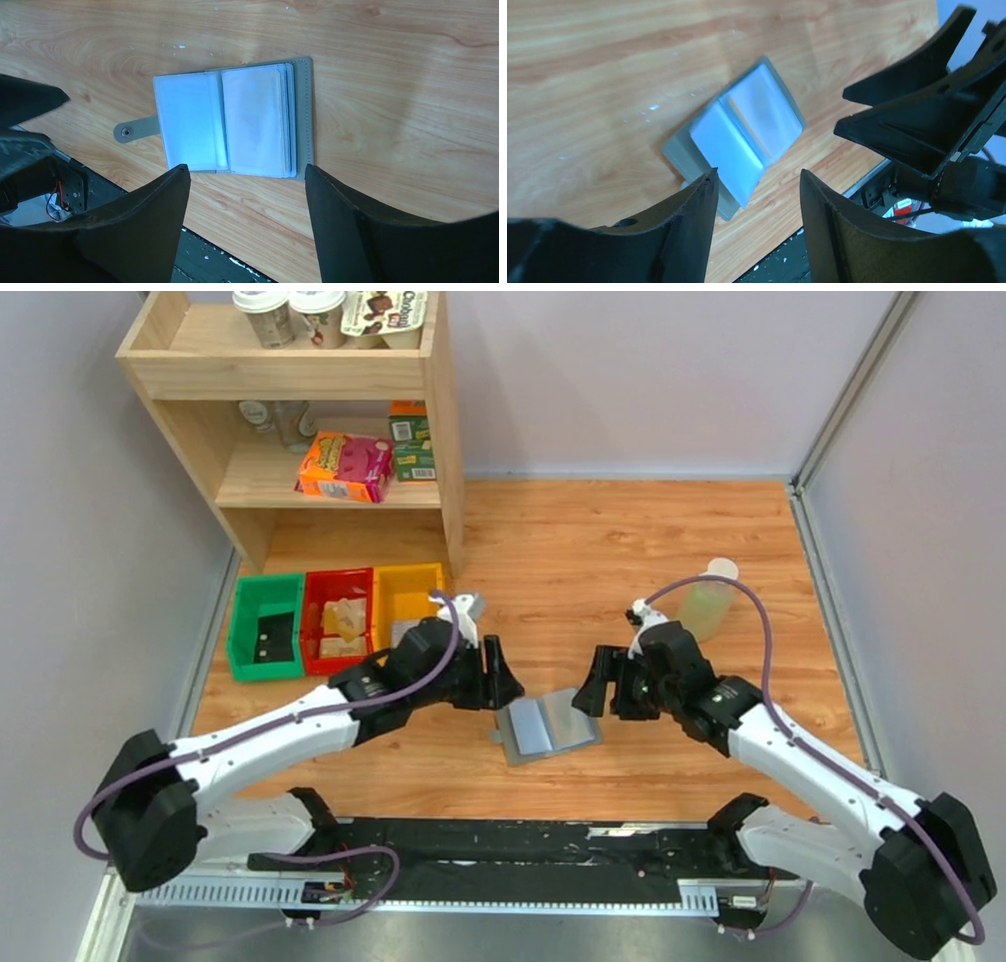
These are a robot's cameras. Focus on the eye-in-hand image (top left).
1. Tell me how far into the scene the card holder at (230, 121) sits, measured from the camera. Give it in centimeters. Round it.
~23 cm
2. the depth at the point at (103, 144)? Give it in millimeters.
~367 mm
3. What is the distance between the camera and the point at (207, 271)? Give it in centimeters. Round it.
~31 cm
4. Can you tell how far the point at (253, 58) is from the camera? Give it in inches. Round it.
~9 in
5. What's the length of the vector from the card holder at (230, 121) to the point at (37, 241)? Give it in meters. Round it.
~0.19 m
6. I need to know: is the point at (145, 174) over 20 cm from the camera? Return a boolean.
True
